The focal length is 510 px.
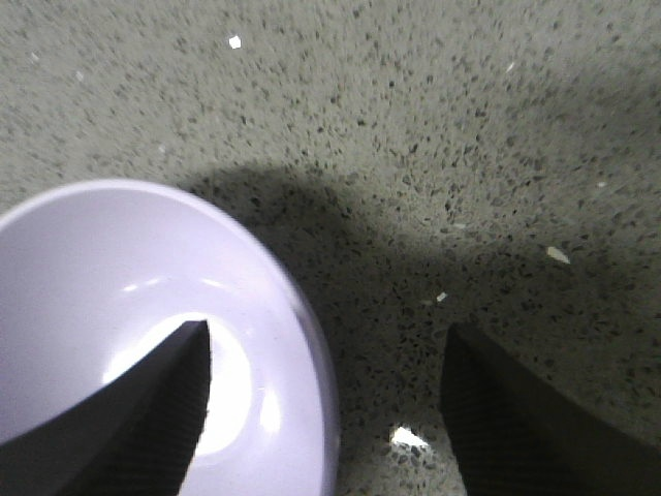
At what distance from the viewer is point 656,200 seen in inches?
5.88

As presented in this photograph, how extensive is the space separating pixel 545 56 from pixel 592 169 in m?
0.039

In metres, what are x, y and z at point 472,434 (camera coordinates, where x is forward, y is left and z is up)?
(0.101, -0.028, -0.039)

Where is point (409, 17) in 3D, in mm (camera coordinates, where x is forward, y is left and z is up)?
(177, -28, 75)

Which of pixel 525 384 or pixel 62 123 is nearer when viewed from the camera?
pixel 525 384

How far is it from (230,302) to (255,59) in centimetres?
9.0

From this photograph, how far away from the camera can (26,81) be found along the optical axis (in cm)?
22.2

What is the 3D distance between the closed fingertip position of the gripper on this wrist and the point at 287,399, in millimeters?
46

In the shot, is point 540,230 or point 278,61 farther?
point 278,61

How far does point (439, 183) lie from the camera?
167 millimetres

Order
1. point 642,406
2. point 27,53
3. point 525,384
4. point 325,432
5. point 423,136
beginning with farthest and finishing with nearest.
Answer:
point 27,53 > point 423,136 > point 642,406 > point 325,432 > point 525,384

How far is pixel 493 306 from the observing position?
0.158 m

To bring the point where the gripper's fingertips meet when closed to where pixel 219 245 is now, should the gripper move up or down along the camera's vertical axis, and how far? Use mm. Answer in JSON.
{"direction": "up", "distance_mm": 27}

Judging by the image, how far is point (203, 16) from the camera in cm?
20.0

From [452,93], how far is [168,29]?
11.5 cm

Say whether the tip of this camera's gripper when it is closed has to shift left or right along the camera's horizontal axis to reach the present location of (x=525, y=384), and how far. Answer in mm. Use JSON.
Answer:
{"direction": "right", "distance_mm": 34}

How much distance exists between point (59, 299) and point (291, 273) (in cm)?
7.8

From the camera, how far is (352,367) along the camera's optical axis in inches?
6.58

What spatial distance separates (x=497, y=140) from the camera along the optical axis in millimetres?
164

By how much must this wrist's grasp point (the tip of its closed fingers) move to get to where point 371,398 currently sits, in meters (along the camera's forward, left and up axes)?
(0.044, -0.013, -0.022)

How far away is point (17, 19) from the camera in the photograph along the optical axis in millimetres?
228

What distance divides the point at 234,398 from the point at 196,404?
65 millimetres

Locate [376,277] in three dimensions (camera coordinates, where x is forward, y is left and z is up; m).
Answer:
(0.168, -0.016, -0.014)

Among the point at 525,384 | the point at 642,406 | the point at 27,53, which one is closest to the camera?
the point at 525,384

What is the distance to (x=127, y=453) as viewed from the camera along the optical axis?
0.238ft

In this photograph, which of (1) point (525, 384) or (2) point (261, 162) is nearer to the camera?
(1) point (525, 384)

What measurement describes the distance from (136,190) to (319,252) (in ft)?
0.209
